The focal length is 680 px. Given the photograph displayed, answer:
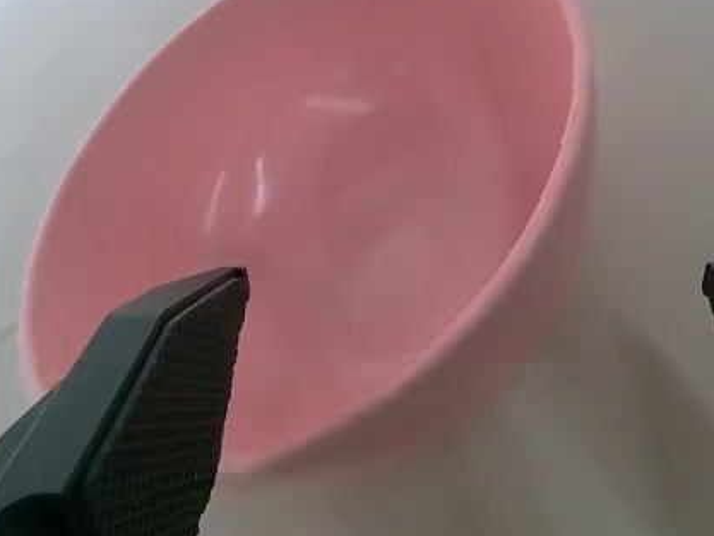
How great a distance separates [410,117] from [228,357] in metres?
0.113

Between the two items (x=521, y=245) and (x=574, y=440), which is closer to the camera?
(x=521, y=245)

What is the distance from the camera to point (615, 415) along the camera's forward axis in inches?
5.27

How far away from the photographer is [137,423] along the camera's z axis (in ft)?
0.221

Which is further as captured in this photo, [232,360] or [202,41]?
[202,41]

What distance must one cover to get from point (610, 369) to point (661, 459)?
0.021 metres

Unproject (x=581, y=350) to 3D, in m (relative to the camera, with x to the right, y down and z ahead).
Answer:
(0.049, 0.018, 0.144)

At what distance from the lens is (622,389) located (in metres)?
0.135

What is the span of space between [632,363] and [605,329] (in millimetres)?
10

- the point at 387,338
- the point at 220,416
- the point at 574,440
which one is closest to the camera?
the point at 220,416

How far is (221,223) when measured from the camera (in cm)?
20.2

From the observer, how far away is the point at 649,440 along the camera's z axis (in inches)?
5.03

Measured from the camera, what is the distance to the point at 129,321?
0.078 meters

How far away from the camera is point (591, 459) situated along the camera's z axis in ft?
0.435

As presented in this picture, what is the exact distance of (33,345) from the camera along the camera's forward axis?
0.149 m

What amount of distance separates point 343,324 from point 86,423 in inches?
4.58

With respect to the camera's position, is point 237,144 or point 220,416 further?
point 237,144

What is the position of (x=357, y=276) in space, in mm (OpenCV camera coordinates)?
(0, 2, 184)

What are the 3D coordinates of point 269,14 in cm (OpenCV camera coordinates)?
(-2.5, -7.2, 19.0)

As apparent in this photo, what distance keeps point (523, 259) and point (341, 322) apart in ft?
0.258

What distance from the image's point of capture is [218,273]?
0.330ft

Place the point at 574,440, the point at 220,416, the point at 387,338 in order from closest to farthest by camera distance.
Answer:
the point at 220,416 < the point at 574,440 < the point at 387,338
